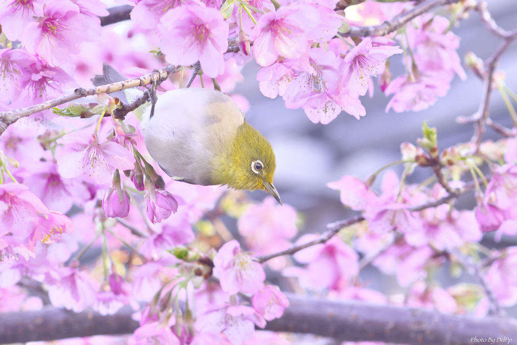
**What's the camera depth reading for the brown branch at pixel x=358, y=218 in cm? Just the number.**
25.3

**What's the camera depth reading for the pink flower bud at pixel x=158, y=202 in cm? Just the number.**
19.9

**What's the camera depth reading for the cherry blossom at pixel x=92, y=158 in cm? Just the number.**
19.6

